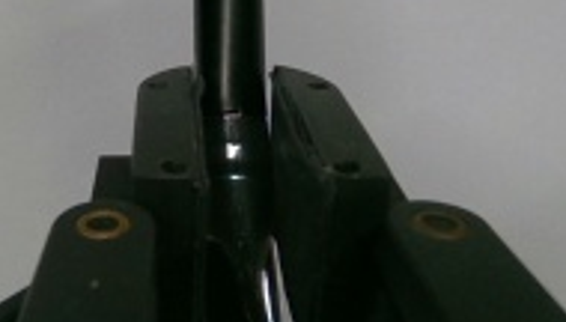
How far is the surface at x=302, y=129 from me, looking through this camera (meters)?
Approx. 0.087 meters.

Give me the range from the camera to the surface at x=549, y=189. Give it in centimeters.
Approx. 16.8 centimeters.

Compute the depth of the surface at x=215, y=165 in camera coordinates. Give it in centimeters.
Approx. 9.0 centimeters.

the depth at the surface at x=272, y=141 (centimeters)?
Approx. 9.3 centimeters.

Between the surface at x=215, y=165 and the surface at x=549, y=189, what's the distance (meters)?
Approx. 0.106 meters.

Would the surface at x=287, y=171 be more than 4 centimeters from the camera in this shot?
Yes.

